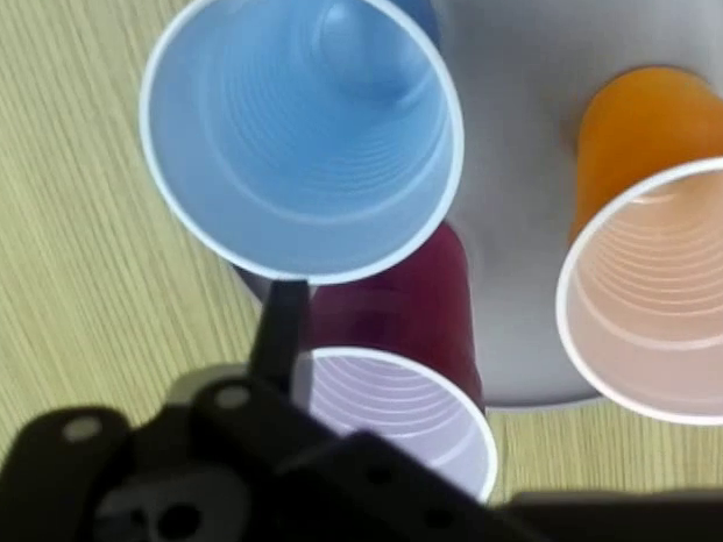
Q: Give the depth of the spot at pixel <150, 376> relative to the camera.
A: 45.7cm, roughly.
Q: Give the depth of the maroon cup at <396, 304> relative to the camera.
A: 30.1cm, roughly.
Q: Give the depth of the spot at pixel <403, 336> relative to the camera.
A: 28.3cm, roughly.
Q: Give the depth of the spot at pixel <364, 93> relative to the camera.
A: 33.7cm, roughly.
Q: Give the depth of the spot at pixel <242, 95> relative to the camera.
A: 27.9cm, roughly.
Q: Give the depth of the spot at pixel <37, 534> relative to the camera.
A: 9.3cm, roughly.
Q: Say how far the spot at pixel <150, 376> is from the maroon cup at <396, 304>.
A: 20.4cm
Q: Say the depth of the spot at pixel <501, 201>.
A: Close to 36.6cm.
